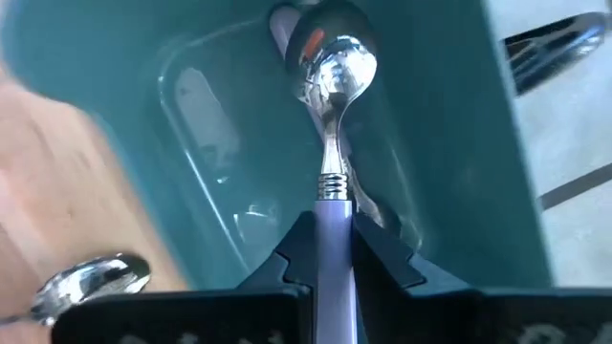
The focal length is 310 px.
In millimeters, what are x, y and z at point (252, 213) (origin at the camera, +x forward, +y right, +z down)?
(178, -34, 24)

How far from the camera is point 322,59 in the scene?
10.4 cm

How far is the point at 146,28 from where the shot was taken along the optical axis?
0.128 meters

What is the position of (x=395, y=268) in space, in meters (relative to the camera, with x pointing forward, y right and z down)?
(0.067, 0.018, 0.021)

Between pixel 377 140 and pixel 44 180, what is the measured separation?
18.0cm

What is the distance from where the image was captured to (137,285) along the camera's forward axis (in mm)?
174

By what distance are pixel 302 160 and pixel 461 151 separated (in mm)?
83

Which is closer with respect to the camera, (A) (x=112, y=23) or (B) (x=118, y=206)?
(A) (x=112, y=23)

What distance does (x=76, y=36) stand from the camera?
3.86 inches

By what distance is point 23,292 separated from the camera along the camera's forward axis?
0.164m

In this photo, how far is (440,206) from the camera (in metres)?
0.173

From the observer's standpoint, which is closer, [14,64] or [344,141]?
[14,64]

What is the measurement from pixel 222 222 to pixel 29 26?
11.8 cm

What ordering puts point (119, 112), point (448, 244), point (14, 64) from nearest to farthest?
point (14, 64), point (119, 112), point (448, 244)

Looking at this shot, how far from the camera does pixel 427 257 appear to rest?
0.192 metres

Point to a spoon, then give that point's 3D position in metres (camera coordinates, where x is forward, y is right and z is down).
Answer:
(333, 114), at (0.105, 0.007, -0.020)

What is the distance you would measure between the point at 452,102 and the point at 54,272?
220mm

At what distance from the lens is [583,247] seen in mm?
227
